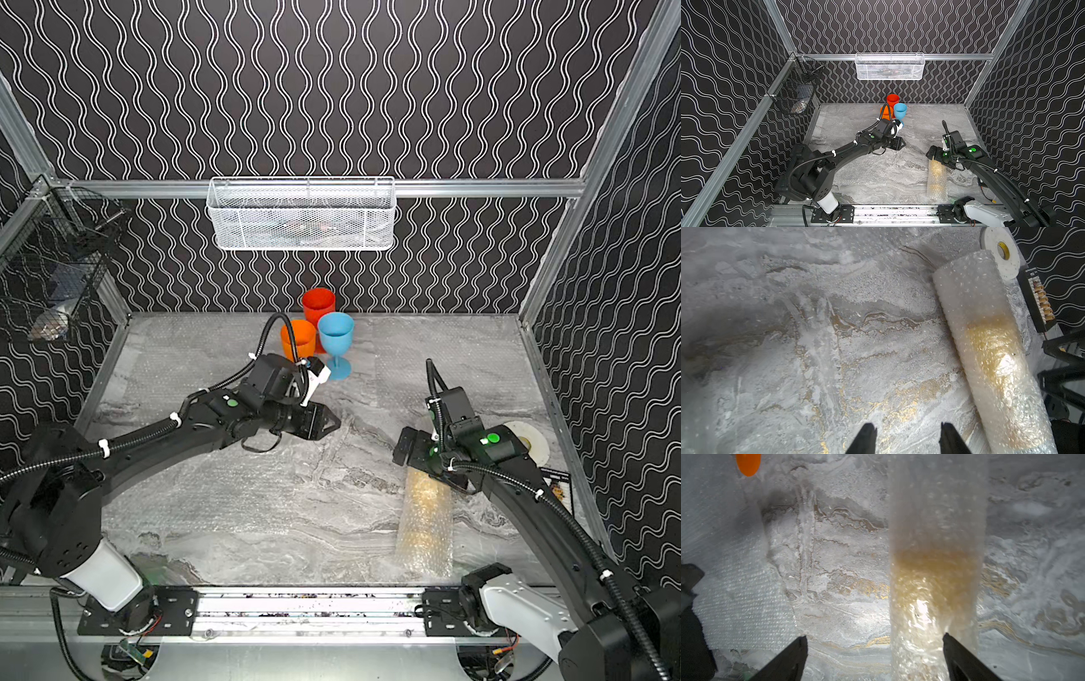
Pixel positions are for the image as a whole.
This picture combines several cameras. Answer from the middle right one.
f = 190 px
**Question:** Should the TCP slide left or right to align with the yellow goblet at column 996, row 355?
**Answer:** right

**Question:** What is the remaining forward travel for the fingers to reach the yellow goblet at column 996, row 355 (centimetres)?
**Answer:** 14.9 cm

